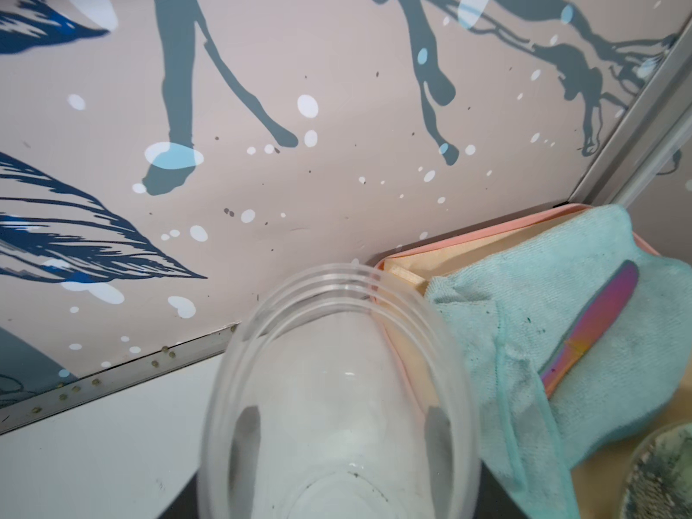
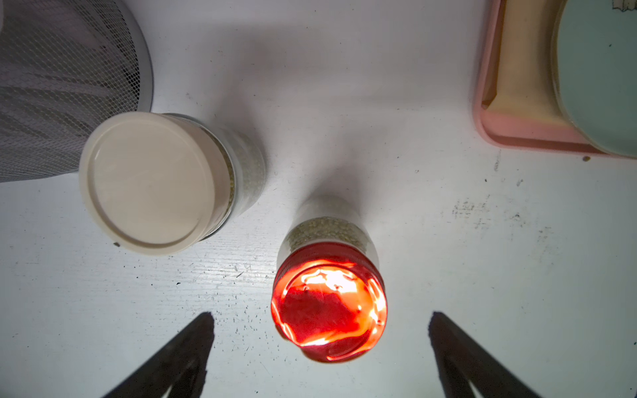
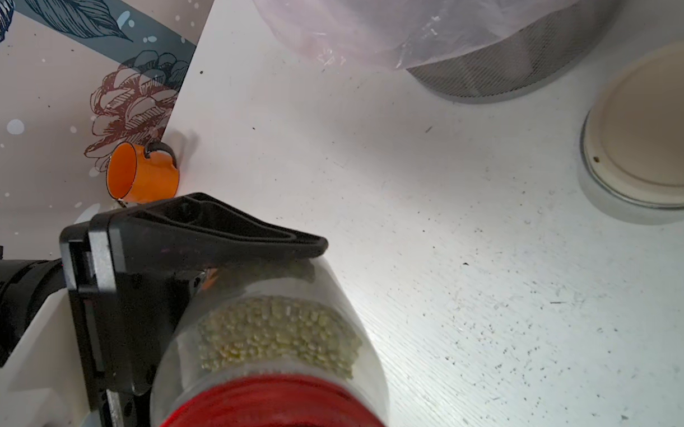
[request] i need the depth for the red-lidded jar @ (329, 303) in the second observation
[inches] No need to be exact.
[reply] 4 inches
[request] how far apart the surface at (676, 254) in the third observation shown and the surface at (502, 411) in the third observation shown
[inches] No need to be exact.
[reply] 7 inches
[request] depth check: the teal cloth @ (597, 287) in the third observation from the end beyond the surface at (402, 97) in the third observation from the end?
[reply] yes
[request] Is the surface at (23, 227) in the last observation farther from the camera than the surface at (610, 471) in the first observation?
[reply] yes
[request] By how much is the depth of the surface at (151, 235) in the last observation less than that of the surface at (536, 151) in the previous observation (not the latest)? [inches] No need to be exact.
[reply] 4 inches
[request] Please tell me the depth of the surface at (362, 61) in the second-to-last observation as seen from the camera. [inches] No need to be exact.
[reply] 9 inches
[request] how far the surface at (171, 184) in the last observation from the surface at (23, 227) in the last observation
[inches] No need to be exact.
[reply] 11 inches
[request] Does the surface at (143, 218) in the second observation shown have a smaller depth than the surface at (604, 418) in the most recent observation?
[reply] yes
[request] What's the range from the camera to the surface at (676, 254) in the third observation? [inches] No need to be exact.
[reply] 13 inches
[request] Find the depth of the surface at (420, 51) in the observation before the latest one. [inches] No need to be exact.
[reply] 9 inches
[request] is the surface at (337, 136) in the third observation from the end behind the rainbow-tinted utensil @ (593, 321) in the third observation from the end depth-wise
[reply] no
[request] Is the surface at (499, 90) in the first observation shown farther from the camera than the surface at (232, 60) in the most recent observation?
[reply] no
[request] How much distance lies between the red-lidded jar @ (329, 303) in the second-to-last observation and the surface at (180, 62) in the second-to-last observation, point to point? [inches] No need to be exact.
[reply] 10 inches
